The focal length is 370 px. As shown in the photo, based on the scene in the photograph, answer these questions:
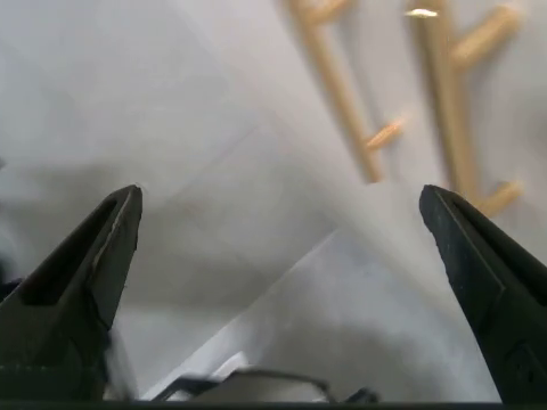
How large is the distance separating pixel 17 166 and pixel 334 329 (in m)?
0.635

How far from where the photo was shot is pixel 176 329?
34.44 inches

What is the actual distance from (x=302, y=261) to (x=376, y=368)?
29.4 centimetres

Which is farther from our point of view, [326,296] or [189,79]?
[326,296]

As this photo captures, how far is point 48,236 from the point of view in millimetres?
599

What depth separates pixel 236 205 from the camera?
0.736m

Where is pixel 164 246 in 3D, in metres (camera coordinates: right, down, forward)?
(-0.212, 0.080, 0.718)

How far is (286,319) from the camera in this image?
845 millimetres

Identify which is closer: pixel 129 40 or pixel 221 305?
pixel 129 40

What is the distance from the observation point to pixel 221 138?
630 mm

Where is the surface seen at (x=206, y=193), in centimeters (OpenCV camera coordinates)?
(-12.4, -2.3, 69.0)

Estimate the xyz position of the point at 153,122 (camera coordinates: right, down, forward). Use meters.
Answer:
(-0.183, -0.126, 0.559)

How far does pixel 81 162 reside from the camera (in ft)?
1.827

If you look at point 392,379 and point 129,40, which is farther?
point 392,379

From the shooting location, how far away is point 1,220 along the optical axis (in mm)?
558

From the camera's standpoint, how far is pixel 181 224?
0.705 meters

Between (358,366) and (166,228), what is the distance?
0.443 meters

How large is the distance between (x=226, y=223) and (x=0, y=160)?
391 millimetres

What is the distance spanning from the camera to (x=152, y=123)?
56.1cm

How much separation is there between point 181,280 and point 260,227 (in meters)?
0.202

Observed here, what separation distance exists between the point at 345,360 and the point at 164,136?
53.5 cm
